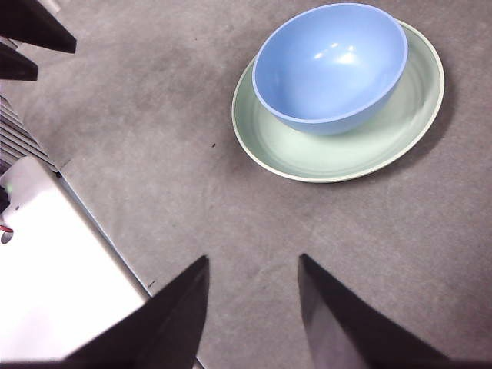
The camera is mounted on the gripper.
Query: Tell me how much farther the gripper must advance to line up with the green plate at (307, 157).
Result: Close to 217 millimetres.
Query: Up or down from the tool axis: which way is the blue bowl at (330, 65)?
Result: It's up.
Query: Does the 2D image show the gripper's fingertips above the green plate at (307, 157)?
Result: No.
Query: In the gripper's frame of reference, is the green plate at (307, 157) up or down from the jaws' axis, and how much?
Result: You'd move 26 millimetres down.
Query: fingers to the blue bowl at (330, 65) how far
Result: 290 millimetres in a straight line.
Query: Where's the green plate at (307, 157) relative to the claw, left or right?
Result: Right!
